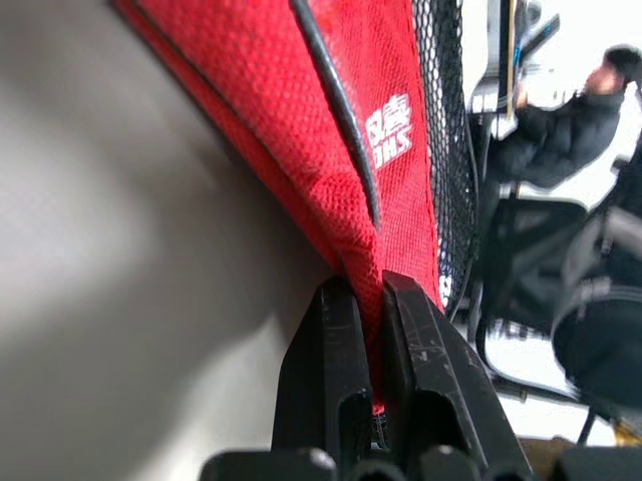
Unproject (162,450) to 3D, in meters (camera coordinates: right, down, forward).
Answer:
(-0.037, 0.048, 0.091)

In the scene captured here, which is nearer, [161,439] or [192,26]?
[192,26]

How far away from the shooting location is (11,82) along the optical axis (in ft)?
0.213

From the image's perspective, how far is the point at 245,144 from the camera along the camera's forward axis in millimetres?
71

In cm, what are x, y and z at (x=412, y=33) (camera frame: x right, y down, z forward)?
(3.1, -7.0, 13.2)

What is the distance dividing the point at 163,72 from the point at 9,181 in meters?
0.034

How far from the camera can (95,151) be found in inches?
2.89

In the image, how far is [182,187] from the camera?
8.6 centimetres

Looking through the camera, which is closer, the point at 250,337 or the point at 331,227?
the point at 331,227

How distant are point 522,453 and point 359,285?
0.123 ft

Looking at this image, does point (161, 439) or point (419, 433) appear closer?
point (419, 433)

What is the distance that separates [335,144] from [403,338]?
3.6 centimetres

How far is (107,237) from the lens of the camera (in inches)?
3.02

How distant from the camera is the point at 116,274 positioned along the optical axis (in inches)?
3.11

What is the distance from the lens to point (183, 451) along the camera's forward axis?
9.5 cm

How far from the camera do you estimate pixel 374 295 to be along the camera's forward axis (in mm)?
79

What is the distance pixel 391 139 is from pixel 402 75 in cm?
2.1

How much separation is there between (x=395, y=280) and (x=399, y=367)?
0.022 m

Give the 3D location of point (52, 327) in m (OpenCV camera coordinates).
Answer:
(-0.050, 0.016, 0.073)

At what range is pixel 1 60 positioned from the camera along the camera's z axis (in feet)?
0.210
